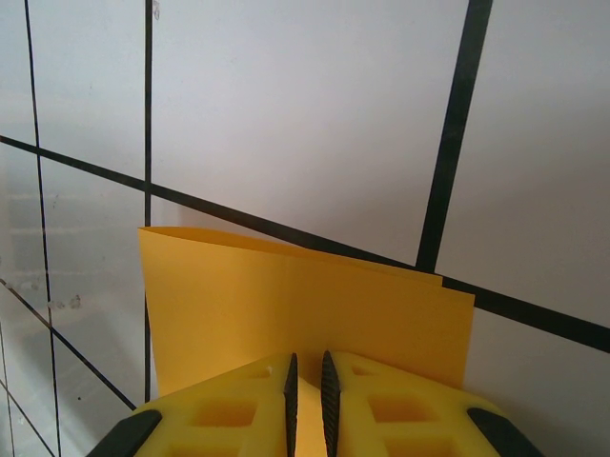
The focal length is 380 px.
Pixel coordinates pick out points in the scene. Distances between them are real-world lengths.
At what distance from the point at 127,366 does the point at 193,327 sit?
69 millimetres

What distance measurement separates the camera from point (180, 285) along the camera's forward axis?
0.377 ft

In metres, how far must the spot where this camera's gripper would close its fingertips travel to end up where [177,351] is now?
0.05

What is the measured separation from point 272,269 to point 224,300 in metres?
0.02

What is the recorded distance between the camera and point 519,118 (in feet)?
0.20

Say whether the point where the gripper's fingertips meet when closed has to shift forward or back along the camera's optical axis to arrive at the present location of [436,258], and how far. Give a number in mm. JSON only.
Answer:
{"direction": "back", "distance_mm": 20}

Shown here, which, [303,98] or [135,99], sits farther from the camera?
[135,99]

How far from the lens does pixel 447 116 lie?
0.224 feet

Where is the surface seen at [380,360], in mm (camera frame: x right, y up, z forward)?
(17, -28, 83)

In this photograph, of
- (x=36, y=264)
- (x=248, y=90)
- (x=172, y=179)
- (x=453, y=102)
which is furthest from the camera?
(x=36, y=264)

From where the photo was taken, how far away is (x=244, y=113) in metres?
0.10

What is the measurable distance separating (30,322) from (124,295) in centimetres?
13.4

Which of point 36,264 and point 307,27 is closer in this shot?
point 307,27

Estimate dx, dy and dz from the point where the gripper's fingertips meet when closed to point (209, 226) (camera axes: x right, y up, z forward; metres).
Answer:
(-0.031, 0.036, 0.021)

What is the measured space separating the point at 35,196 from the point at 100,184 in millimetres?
76

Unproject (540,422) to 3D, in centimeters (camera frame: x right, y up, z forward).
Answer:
(4.2, -3.4, 6.6)

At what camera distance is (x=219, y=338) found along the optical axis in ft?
0.36

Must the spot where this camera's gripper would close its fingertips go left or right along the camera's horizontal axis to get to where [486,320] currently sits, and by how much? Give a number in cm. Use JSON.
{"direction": "right", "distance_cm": 3.2}

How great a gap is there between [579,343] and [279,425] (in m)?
0.05

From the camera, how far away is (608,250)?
0.06m

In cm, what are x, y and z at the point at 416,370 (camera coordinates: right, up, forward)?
(2.4, -2.9, 7.9)

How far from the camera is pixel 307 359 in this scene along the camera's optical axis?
95mm

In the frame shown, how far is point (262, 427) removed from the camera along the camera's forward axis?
5.9cm

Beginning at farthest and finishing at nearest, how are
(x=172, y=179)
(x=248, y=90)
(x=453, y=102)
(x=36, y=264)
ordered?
1. (x=36, y=264)
2. (x=172, y=179)
3. (x=248, y=90)
4. (x=453, y=102)

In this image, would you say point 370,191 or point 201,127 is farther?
point 201,127

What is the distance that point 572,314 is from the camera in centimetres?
6.1
